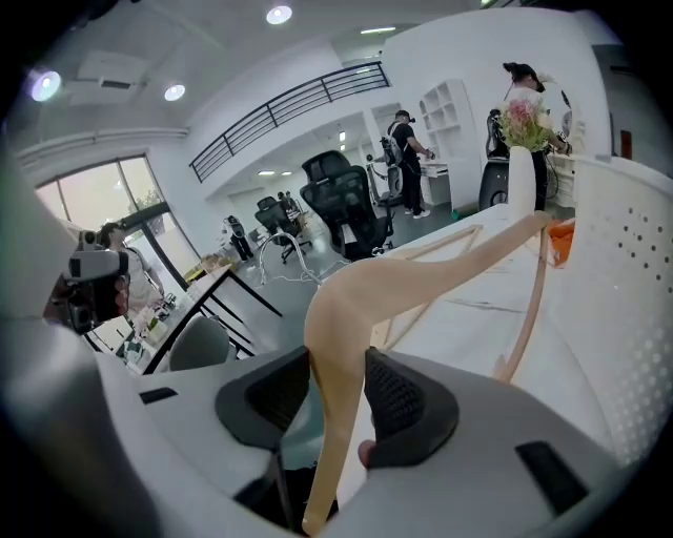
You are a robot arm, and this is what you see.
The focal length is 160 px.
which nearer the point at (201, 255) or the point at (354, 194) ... point at (354, 194)
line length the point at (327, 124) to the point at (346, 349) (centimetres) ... 472.4
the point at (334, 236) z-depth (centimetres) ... 133.8
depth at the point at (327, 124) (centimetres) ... 307.8
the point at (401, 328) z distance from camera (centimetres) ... 23.7
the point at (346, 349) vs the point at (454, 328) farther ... point at (454, 328)
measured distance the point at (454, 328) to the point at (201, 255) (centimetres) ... 548.1
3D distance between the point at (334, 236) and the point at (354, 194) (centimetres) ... 41.9
